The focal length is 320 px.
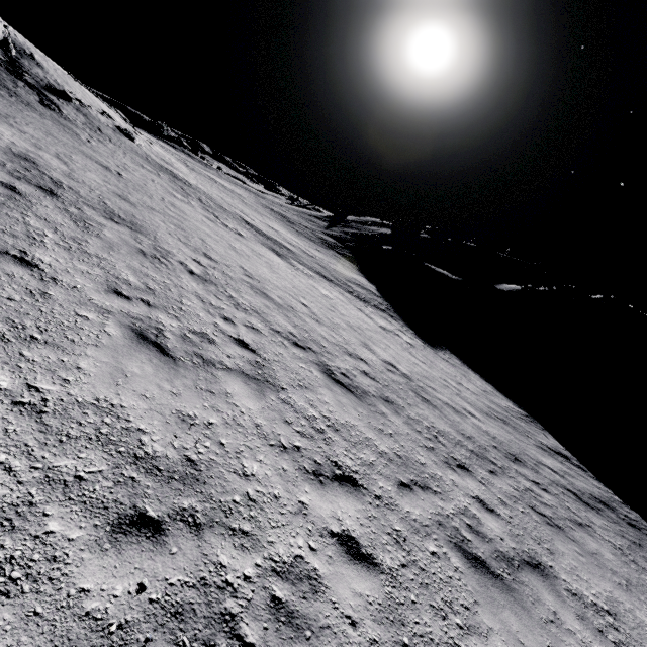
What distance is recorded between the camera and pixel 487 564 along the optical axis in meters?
4.93

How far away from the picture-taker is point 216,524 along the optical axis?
3.09m

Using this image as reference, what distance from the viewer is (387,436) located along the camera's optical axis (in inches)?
266

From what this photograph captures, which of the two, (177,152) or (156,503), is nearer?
(156,503)

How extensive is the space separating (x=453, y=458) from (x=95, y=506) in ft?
23.9

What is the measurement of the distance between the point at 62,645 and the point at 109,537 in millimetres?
656

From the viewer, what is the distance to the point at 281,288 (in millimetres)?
12391

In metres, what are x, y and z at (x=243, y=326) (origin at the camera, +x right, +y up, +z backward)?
(-1.85, -0.06, -7.43)

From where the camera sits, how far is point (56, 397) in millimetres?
3270

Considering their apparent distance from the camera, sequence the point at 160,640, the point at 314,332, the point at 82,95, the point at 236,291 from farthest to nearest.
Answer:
the point at 82,95
the point at 314,332
the point at 236,291
the point at 160,640

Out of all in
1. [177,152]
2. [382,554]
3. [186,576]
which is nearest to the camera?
[186,576]

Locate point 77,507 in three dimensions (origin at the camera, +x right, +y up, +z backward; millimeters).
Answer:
(-1954, -1465, -2568)

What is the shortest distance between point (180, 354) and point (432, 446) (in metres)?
5.93

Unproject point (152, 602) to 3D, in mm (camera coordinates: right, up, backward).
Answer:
(-1234, -2006, -2330)

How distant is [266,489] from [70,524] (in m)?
1.87

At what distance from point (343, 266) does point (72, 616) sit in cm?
3081

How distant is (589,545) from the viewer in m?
7.57

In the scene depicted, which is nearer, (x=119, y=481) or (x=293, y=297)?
(x=119, y=481)

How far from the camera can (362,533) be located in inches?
159

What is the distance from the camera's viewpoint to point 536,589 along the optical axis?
507 cm

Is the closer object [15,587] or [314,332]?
[15,587]

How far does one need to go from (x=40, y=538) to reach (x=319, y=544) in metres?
2.50

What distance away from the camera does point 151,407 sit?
3.85m
